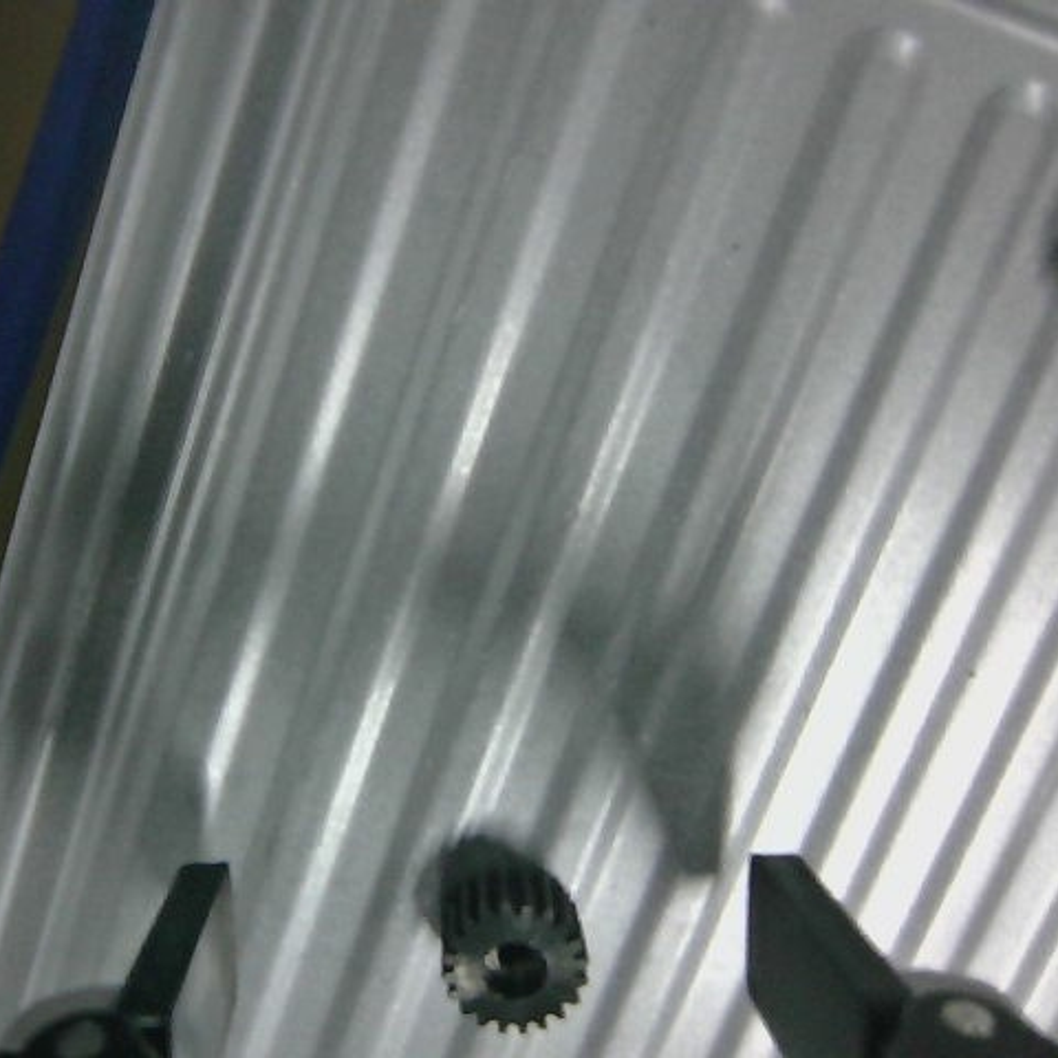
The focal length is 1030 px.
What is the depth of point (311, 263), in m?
0.140
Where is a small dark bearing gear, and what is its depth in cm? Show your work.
Location: (514, 937)
Opposite edges: (444, 949), (583, 942)
Apparent span = √((583 - 444)² + (949 - 942)²) = 139 px
Real span ≈ 2.0 cm
Depth = focal length × real span / apparent span = 1030 × 2.0 / 139 = 14.8 cm
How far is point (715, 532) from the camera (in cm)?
14.7
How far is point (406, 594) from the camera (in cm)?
14.9
